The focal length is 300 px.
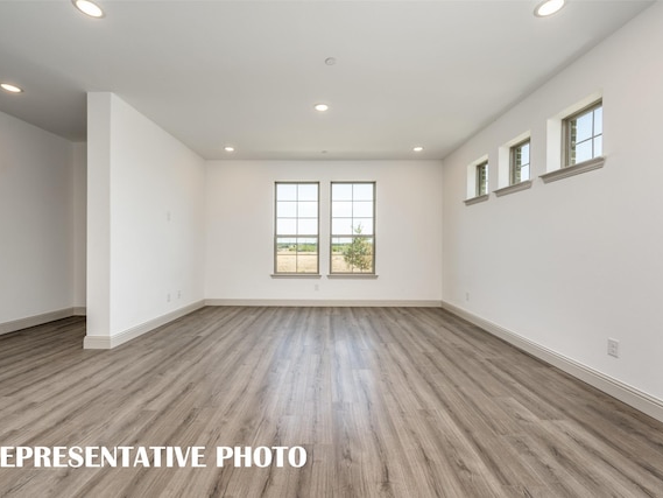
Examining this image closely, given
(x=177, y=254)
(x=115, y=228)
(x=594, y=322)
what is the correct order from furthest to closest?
1. (x=177, y=254)
2. (x=115, y=228)
3. (x=594, y=322)

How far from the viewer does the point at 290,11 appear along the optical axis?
206 centimetres

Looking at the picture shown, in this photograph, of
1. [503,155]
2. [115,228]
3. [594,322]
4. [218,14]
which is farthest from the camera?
[503,155]

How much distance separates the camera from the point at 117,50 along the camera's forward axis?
2468 millimetres

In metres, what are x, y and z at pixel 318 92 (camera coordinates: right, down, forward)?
(-0.14, -1.65, 3.17)

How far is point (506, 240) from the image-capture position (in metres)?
3.72

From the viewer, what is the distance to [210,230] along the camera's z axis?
581 cm

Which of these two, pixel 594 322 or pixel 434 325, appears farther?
pixel 434 325

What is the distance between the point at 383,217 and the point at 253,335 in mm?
3365

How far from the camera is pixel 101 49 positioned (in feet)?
8.05

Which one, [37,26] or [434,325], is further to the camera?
[434,325]

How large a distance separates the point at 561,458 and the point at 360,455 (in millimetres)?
1033

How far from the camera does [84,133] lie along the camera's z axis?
4401 millimetres

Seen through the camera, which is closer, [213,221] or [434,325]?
[434,325]

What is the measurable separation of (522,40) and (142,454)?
3779mm

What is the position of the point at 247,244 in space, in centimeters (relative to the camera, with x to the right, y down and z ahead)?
(-165, -9, 581)

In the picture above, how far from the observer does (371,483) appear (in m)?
1.38

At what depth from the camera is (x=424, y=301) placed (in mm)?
5832

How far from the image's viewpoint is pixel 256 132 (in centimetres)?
430

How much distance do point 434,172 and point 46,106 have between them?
5917 millimetres

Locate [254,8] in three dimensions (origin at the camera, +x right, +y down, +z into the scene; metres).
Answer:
(-0.53, -1.64, 2.03)

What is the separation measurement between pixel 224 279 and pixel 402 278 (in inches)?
137

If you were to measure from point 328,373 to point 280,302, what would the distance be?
3310 mm
